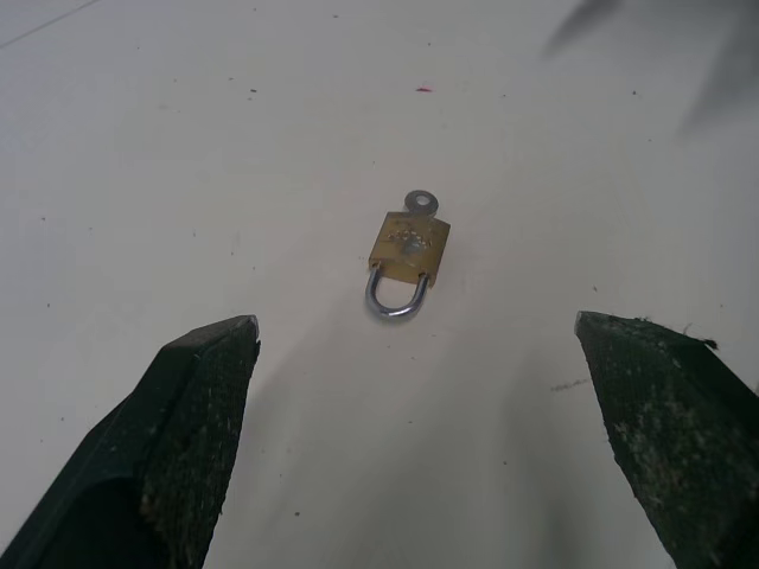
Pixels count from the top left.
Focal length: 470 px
The brass padlock: how wide? I need it in cm. A rough figure will do. Format: JSON
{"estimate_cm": 2}

